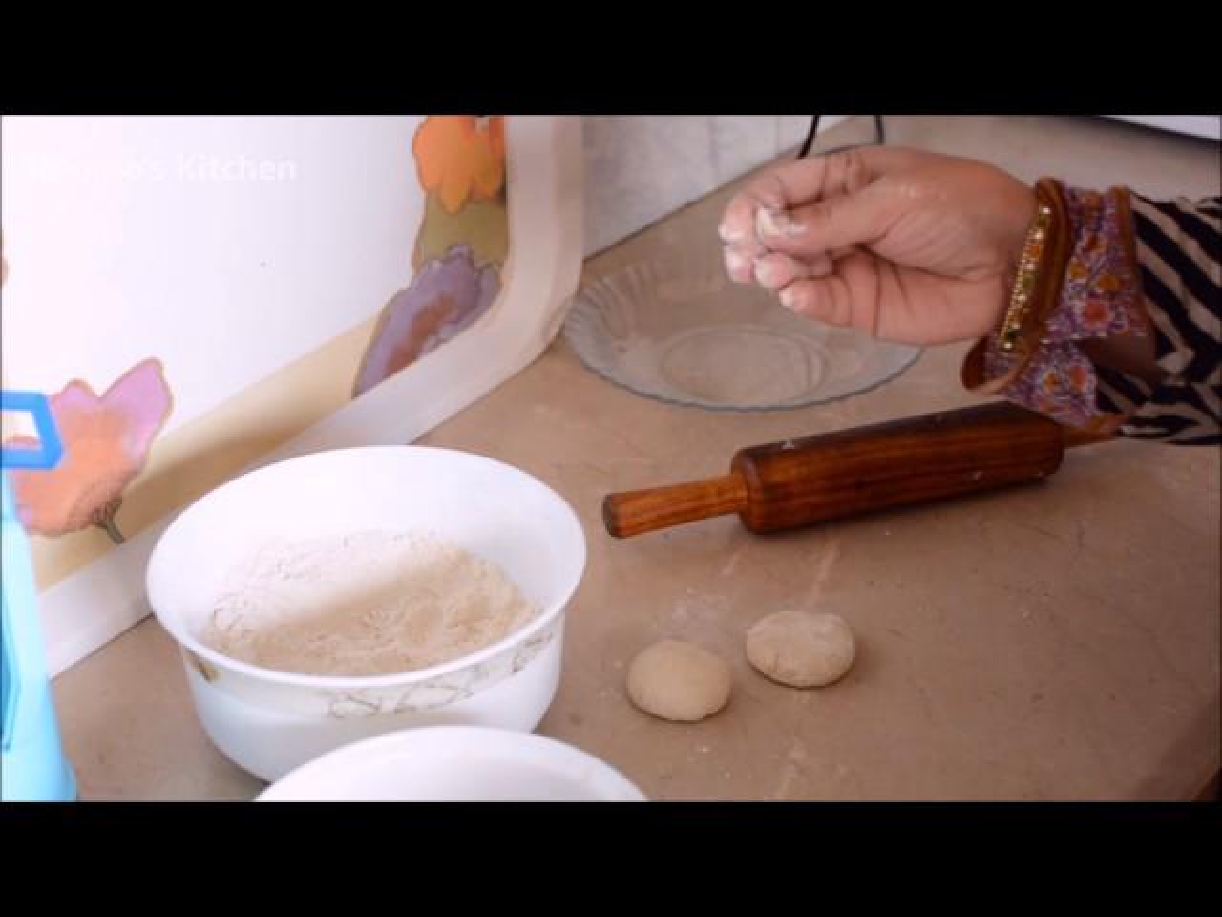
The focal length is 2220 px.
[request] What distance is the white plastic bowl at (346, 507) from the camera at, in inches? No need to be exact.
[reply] 45 inches
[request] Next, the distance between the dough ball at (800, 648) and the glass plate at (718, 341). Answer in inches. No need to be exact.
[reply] 14 inches
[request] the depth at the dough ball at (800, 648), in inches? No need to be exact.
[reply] 44 inches
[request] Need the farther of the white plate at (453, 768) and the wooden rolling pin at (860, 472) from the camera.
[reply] The wooden rolling pin
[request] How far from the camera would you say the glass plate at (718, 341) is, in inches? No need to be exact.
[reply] 57 inches
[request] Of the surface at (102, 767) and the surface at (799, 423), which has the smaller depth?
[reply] The surface at (102, 767)
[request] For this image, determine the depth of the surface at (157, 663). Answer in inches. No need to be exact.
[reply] 45 inches
